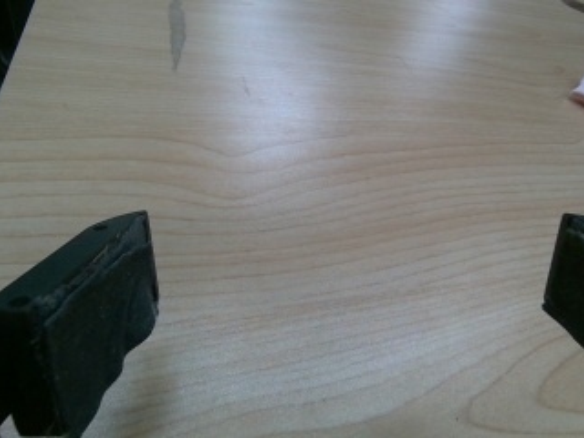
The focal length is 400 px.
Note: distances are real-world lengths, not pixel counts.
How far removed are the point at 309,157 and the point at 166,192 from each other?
64mm

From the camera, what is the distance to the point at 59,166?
0.486 feet

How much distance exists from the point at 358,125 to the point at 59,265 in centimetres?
16.4

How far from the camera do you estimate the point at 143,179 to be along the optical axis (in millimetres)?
152

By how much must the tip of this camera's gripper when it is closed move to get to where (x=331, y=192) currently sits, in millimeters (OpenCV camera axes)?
(2, -19, 53)

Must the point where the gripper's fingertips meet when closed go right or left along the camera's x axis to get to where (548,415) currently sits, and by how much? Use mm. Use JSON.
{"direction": "right", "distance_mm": 65}

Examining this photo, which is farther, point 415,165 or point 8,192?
point 415,165

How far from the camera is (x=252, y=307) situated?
12.6 cm

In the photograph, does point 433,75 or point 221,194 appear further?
point 433,75

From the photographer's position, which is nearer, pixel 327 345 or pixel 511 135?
pixel 327 345

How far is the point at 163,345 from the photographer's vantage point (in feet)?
0.371

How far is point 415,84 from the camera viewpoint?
24.4cm

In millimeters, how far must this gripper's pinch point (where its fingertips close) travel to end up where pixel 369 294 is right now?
32

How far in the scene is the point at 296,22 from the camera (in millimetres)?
268

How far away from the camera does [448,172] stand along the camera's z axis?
0.191 meters

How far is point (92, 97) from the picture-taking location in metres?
0.177

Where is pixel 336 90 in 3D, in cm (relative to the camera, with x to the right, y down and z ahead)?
(2.5, -7.2, 22.0)

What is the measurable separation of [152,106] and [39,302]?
0.465ft

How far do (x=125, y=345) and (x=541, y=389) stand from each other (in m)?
0.127

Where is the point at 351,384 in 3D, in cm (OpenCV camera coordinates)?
(1.7, 4.8, 11.5)

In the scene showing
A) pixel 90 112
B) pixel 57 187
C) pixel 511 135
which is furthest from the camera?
pixel 511 135

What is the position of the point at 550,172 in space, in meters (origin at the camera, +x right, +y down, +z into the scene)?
(0.141, -0.025, 0.208)

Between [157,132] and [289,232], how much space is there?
7.3 cm

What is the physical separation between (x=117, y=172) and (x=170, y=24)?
0.412 ft

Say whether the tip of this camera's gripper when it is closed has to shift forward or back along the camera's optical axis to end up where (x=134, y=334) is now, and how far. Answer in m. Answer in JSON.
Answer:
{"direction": "back", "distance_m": 0.033}

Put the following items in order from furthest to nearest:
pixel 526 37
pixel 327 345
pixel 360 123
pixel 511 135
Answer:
1. pixel 526 37
2. pixel 511 135
3. pixel 360 123
4. pixel 327 345

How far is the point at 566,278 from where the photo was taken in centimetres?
7.9
